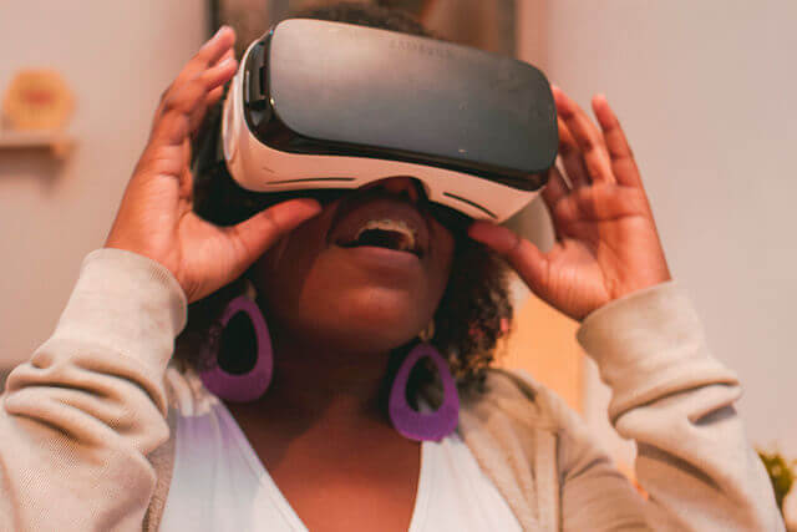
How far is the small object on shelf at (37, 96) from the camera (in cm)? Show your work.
Edges: (2, 100), (75, 100)
True span ≈ 10.6 cm
Span in the image = 75 - 2 = 73 px
Focal length ≈ 640 px
Distance = focal length × true span / span in the image = 640 × 10.6 / 73 = 92.9 cm
